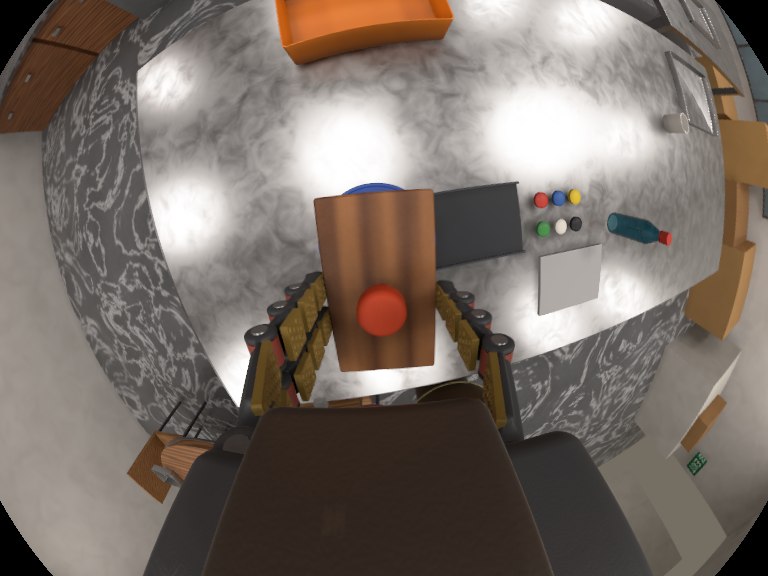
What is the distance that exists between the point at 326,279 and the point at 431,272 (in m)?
0.068

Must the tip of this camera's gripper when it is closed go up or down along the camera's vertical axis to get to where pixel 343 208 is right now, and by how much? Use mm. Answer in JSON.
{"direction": "up", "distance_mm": 61}

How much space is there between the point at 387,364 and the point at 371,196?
0.397 feet

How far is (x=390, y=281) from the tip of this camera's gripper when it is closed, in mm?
18

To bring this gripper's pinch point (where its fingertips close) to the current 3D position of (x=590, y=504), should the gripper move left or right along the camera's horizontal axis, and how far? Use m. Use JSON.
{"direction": "right", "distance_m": 0.037}

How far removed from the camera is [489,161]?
18.79 inches

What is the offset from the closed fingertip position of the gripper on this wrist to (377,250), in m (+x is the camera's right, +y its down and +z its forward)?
(-0.003, -0.036, -0.005)

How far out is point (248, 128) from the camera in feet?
1.433

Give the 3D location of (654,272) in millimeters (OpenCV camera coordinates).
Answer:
(943, -54, 575)

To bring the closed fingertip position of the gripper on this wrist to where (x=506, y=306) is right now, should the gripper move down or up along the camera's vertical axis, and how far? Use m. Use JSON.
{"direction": "down", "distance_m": 0.032}

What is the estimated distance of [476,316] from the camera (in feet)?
0.416

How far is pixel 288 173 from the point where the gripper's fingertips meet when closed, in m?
0.440

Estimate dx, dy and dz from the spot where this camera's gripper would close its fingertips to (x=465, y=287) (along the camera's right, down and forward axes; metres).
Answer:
(0.185, -0.014, 0.408)

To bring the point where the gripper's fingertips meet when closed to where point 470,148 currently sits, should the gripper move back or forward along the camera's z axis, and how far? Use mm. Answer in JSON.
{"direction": "forward", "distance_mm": 300}

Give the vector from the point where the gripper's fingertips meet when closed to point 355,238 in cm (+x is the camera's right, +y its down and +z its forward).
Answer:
(-1.6, -4.3, -0.8)

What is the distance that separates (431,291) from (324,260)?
73mm

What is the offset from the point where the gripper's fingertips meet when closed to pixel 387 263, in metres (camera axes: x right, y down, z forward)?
(0.004, -0.028, -0.002)

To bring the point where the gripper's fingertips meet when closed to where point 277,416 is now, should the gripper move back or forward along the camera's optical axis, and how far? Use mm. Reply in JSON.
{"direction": "back", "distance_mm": 139}

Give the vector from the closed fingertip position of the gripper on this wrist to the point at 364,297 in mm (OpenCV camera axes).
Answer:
(-9, -8, -28)

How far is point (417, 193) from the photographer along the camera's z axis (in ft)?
0.496
